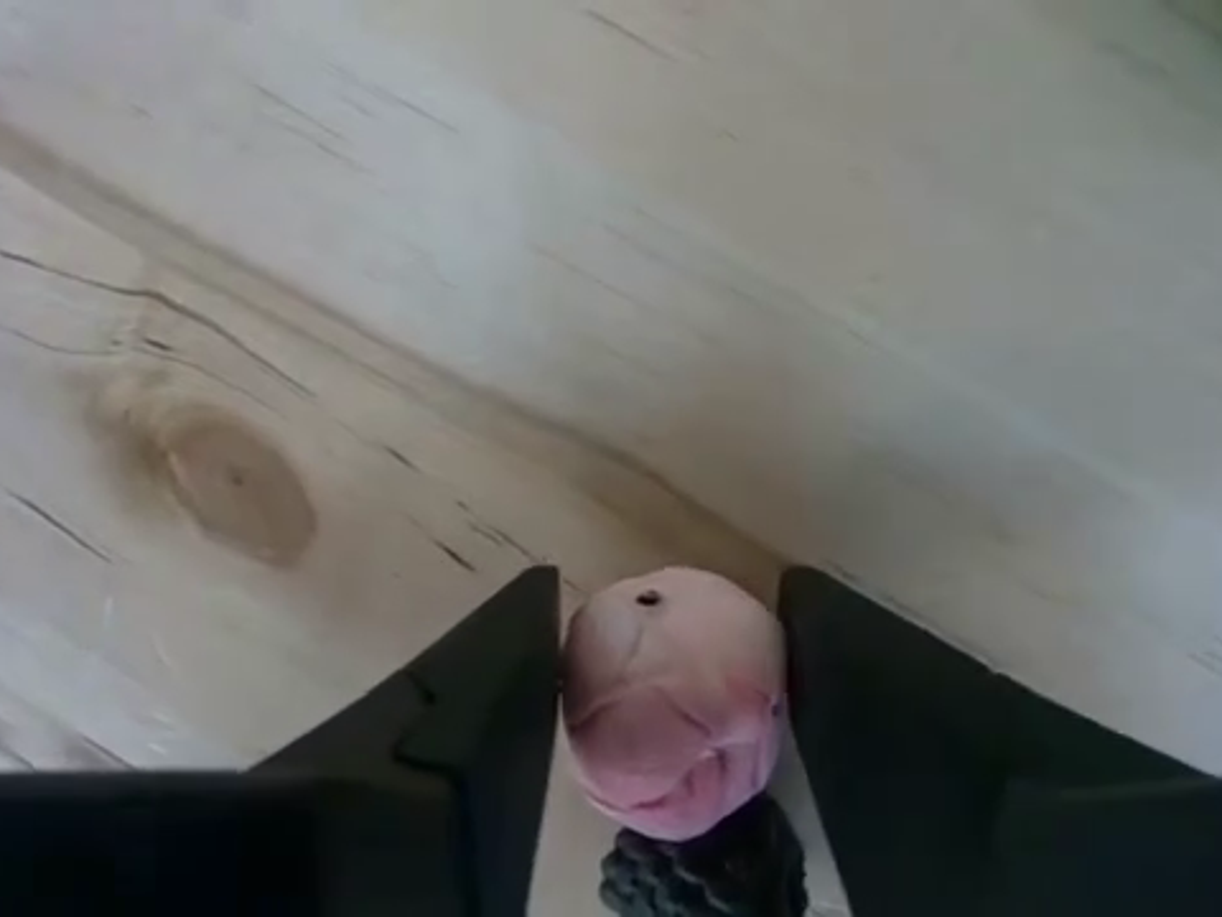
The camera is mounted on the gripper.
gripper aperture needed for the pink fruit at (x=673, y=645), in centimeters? 2.6
